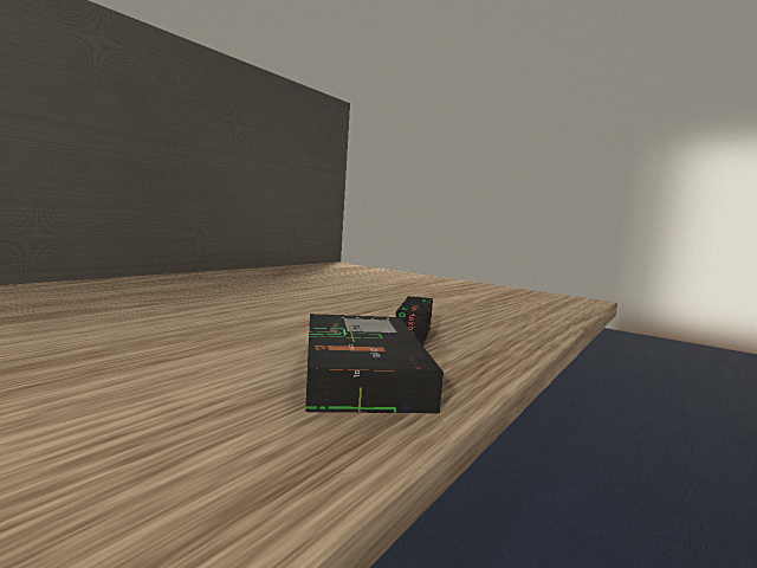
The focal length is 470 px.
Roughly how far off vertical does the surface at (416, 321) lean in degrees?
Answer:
0
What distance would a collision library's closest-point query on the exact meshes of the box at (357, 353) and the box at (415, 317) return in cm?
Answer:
0.5
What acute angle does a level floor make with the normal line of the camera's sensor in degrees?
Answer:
8
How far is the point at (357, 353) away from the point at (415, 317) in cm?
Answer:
15.5
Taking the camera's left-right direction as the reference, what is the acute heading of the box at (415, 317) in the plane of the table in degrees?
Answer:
80
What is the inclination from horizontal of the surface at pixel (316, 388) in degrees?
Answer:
90
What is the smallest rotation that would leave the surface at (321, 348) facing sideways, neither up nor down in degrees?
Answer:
90
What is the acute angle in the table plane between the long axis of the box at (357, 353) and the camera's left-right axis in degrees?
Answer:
82
